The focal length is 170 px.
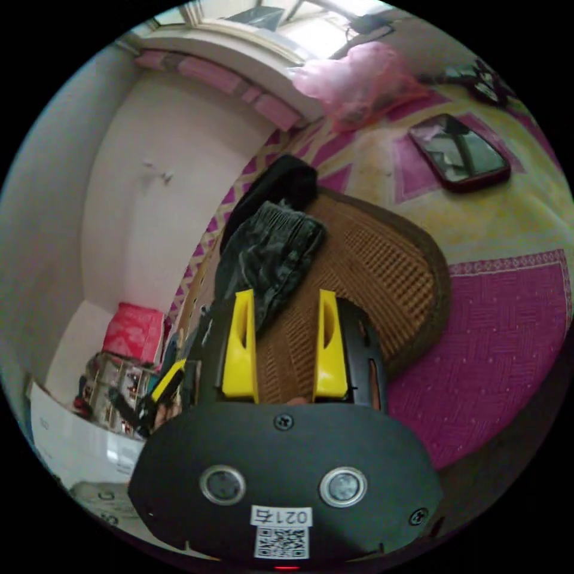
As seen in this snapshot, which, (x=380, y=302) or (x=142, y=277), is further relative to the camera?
(x=142, y=277)

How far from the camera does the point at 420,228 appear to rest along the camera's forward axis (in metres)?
0.169

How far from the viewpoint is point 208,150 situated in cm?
140.1

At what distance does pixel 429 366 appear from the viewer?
0.404ft

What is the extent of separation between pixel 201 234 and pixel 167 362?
1.717 metres

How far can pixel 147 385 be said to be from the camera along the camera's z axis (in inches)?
86.43

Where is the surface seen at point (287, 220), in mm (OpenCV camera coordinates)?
(2, -149, 345)

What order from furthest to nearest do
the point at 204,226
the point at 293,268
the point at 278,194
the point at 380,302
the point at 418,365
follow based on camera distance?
the point at 204,226
the point at 278,194
the point at 293,268
the point at 380,302
the point at 418,365

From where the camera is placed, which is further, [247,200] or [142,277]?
[142,277]

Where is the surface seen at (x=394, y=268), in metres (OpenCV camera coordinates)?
(0.133, -0.027, 0.184)

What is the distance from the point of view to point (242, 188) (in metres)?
1.792

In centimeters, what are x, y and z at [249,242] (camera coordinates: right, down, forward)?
(-11.6, -14.6, 49.5)

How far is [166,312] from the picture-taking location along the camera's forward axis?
9.203 feet

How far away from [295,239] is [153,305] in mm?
3483

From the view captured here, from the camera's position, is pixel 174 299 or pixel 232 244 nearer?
pixel 232 244

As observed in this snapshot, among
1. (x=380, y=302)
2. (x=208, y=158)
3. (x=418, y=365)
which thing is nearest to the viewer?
(x=418, y=365)

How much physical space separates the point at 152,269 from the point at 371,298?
303.1cm

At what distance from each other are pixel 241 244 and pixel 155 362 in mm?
3158

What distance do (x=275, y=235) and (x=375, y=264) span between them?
0.231 meters

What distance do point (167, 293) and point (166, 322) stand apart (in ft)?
2.464

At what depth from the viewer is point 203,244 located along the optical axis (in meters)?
2.172

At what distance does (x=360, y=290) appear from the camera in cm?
21.4

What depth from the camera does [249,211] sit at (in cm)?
50.3
